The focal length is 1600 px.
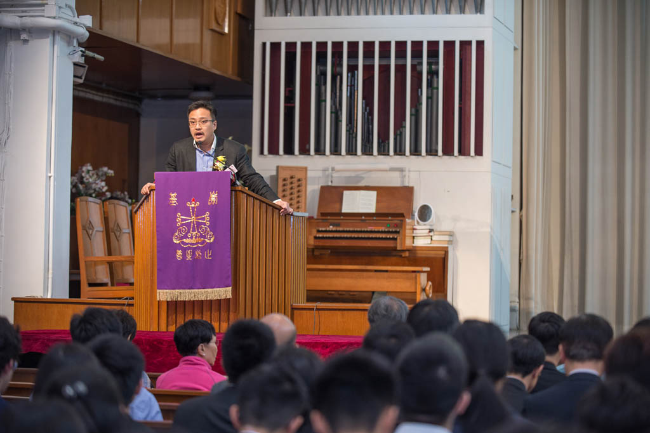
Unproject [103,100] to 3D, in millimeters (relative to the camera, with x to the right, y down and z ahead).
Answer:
(-2984, -1558, 21484)

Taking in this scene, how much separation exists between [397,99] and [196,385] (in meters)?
12.5

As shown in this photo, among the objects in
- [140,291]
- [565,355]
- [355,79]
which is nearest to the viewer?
[565,355]

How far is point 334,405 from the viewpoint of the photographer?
11.4 ft

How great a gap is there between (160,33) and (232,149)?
6.69 metres

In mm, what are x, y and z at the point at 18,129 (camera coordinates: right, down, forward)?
(-2606, -743, 13594)

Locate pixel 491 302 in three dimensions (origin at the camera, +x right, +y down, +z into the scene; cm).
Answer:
(195, 100, 1866)

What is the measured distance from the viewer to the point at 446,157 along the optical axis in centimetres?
1875

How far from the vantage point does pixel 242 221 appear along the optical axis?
10.6 meters

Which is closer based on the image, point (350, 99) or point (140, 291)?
point (140, 291)

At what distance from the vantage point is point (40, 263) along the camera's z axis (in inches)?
524

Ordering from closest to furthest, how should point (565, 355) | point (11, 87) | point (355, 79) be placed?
point (565, 355)
point (11, 87)
point (355, 79)

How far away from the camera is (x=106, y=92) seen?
849 inches

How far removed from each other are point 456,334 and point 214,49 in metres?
14.5

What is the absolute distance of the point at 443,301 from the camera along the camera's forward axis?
22.1 feet

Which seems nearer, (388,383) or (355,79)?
(388,383)

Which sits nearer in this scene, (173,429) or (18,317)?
(173,429)

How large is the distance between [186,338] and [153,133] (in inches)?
611

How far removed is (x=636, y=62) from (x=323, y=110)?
4579 mm

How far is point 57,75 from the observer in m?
13.7

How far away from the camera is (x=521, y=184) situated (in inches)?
884

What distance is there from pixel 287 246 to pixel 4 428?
8.33 m

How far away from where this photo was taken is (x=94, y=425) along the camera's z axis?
3592mm
